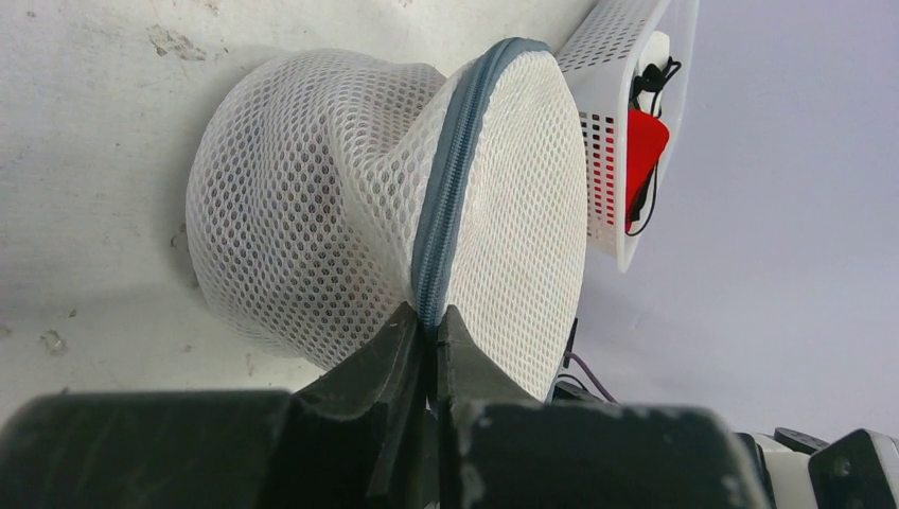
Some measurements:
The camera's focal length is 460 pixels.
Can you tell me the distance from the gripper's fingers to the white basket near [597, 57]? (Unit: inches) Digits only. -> 14.7
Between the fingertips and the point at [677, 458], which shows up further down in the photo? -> the point at [677, 458]
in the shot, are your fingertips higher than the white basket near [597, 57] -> no
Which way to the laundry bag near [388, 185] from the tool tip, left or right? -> left
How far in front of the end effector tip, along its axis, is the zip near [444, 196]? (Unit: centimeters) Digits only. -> 1.3
